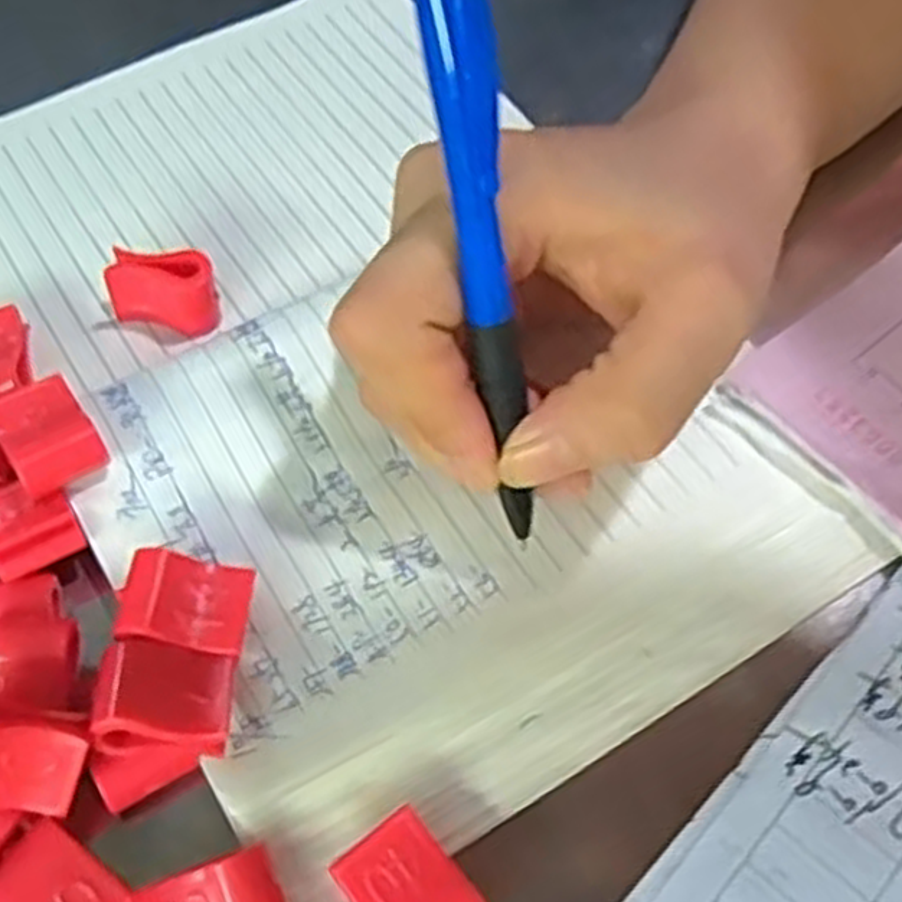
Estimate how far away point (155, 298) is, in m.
0.270
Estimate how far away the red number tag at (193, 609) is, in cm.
22.9
